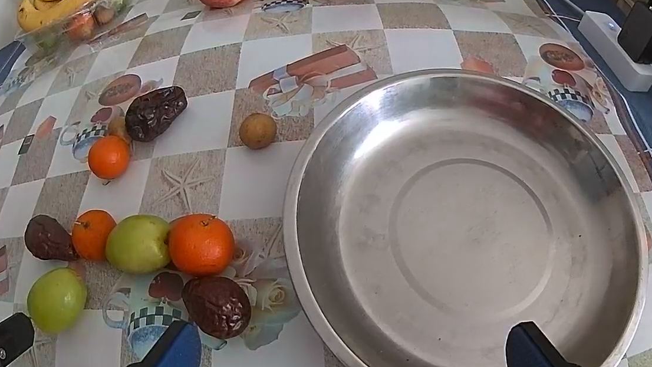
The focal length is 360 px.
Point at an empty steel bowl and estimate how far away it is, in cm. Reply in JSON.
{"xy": [465, 229], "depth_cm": 22.0}
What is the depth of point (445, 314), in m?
0.196
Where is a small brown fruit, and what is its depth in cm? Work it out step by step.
Location: (257, 130)
Endpoints: (258, 112), (258, 149)
Size in pixels = 149 − 112 = 37 px
True size ≈ 2.5 cm
Depth = focal length × true size ÷ size in pixels = 360 × 2.5 ÷ 37 = 24.3 cm
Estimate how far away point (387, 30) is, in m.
0.297
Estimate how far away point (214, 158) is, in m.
0.248
